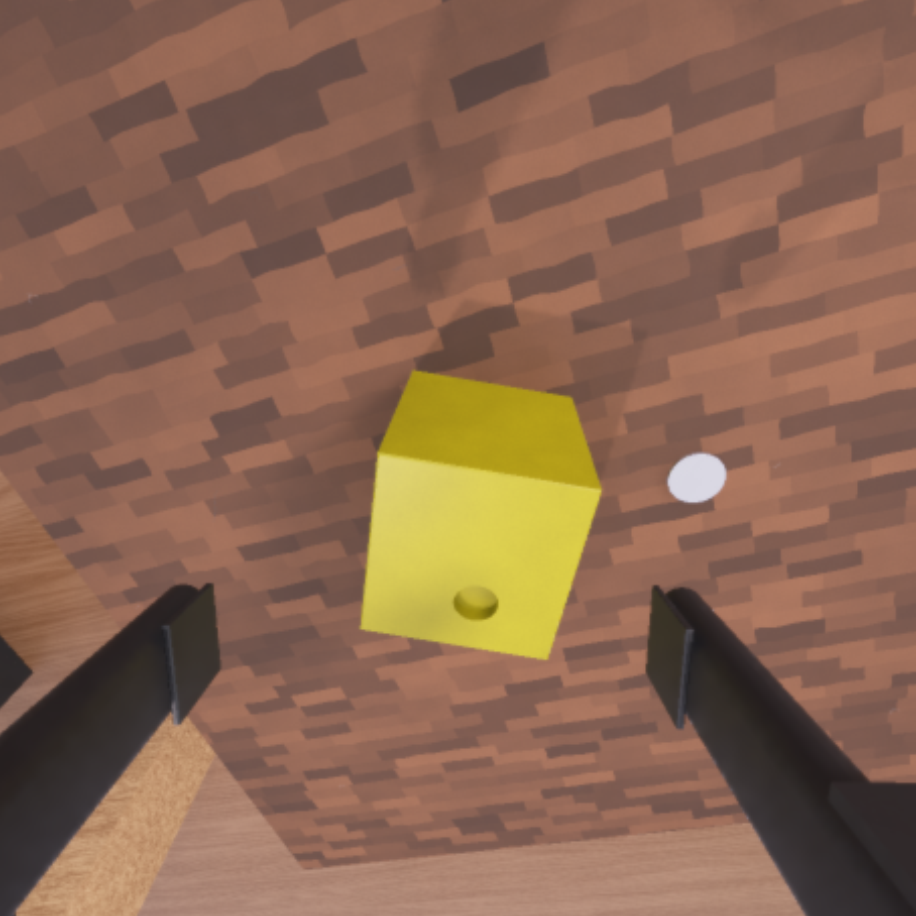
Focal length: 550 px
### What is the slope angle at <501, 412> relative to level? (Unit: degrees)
90

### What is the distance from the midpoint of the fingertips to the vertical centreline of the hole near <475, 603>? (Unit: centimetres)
4

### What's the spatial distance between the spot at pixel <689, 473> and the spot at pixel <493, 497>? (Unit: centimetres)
10

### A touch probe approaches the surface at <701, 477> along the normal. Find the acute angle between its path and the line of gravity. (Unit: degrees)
0

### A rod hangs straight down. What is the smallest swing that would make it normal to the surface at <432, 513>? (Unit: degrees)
0

